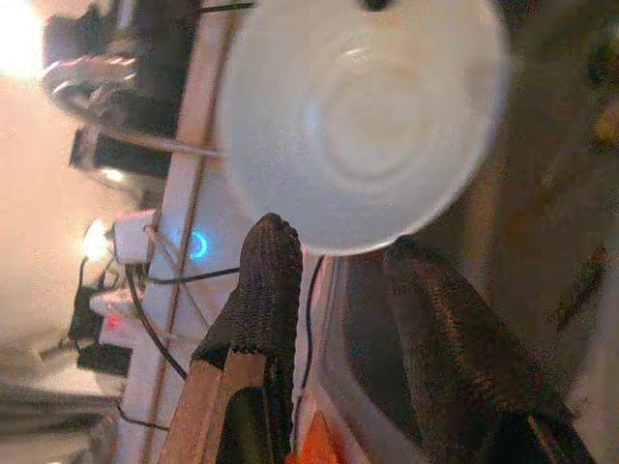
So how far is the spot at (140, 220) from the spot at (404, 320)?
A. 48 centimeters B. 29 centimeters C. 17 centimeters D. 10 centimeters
A
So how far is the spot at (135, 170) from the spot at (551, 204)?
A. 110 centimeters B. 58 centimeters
B
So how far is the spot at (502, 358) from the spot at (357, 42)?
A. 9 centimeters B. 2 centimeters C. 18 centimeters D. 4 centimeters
C
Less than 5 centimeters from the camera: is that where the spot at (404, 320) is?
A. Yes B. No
B
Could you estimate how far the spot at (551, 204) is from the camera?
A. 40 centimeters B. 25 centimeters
A
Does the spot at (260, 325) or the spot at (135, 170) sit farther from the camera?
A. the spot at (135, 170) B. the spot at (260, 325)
A
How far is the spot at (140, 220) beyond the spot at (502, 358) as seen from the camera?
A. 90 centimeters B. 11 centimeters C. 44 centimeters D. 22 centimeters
C
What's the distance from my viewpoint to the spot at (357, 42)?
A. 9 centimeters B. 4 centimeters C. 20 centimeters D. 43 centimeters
C
